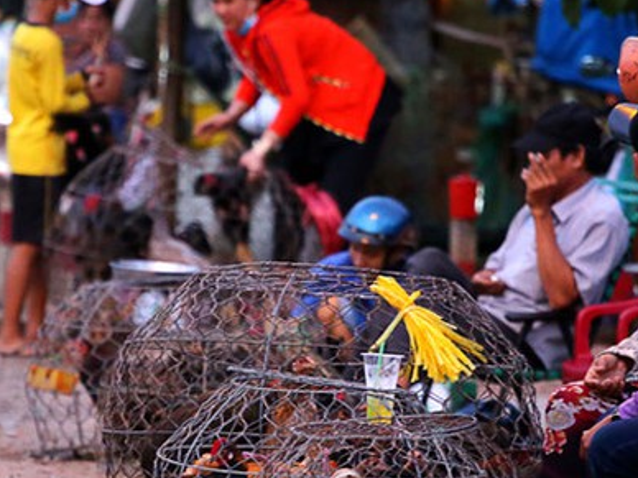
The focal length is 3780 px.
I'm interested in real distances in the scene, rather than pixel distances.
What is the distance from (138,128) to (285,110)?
1.54 m

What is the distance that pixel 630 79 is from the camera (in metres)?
11.8

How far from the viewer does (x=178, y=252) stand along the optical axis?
18152mm

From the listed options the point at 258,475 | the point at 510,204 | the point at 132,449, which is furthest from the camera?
the point at 510,204

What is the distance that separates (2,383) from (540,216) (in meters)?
5.66

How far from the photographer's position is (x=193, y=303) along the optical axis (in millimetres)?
12104

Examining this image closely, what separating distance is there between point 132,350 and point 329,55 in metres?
6.39

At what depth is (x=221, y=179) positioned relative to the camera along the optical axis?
61.2ft

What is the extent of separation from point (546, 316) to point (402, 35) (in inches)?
606

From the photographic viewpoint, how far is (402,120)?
92.6 ft

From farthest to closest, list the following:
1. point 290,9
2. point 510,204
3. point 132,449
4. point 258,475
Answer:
point 510,204, point 290,9, point 132,449, point 258,475

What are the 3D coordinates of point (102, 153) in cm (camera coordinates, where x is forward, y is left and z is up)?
(1972, 113, 45)

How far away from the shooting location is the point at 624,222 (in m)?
13.6

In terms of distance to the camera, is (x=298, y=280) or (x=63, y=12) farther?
(x=63, y=12)

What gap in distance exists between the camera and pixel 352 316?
1162cm

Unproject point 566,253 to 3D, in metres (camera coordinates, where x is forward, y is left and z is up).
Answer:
(13.64, -0.89, -0.05)

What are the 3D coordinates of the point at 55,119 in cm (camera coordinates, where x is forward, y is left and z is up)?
(1939, 135, 62)

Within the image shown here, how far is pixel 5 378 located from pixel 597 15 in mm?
3868

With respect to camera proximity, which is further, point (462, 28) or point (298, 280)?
point (462, 28)

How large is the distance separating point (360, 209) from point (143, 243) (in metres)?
5.13

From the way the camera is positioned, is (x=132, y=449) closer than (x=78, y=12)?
Yes

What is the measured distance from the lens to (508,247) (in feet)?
47.1

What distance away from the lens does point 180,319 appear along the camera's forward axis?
483 inches
